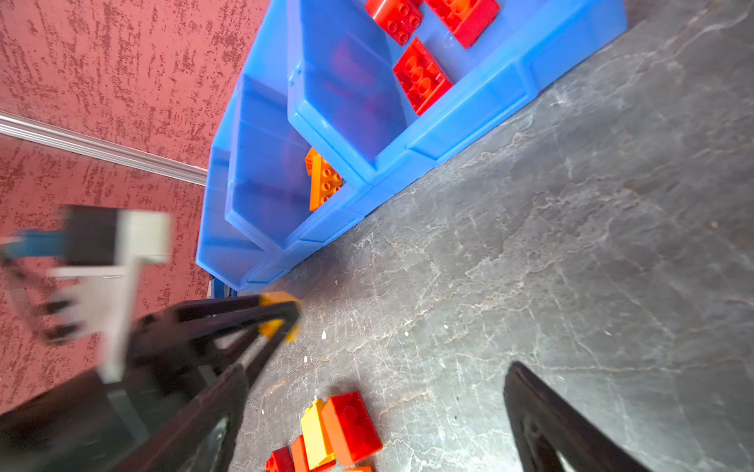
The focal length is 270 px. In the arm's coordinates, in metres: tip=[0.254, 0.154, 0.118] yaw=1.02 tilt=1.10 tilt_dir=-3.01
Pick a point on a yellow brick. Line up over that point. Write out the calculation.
Yellow brick: at (320, 454)
Spot straight below the gripper: (505, 353)
Offset right in the picture ≈ -0.153 m
Offset up in the picture ≈ -0.086 m
Picture right, in the arm's axes = (cos(yaw), sin(yaw)) = (cos(1.02), sin(1.02)) = (0.523, 0.852)
Picture up, in the arm's axes = (-sin(yaw), cos(yaw)) = (-0.852, 0.523)
Move = offset right × picture right + offset up × picture up = -0.153 × (0.523, 0.852) + (-0.086) × (-0.852, 0.523) = (-0.007, -0.175) m
New position = tip + move = (0.254, 0.154) + (-0.007, -0.175) = (0.247, -0.021) m
Distance to move = √((-0.007)² + (-0.175)²) = 0.175 m
Lined up before the move (within 0.02 m)? 0.175 ≥ 0.02, so no
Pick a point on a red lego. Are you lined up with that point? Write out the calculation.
Red lego: at (425, 82)
Spot straight below the gripper: (505, 353)
Offset right in the picture ≈ -0.024 m
Offset up in the picture ≈ 0.190 m
Picture right, in the arm's axes = (cos(yaw), sin(yaw)) = (cos(1.02), sin(1.02)) = (0.523, 0.852)
Picture up, in the arm's axes = (-sin(yaw), cos(yaw)) = (-0.852, 0.523)
Move = offset right × picture right + offset up × picture up = -0.024 × (0.523, 0.852) + 0.190 × (-0.852, 0.523) = (-0.174, 0.079) m
New position = tip + move = (0.254, 0.154) + (-0.174, 0.079) = (0.080, 0.233) m
Distance to move = √((-0.174)² + 0.079²) = 0.191 m
Lined up (within 0.02 m)? 0.191 ≥ 0.02, so no
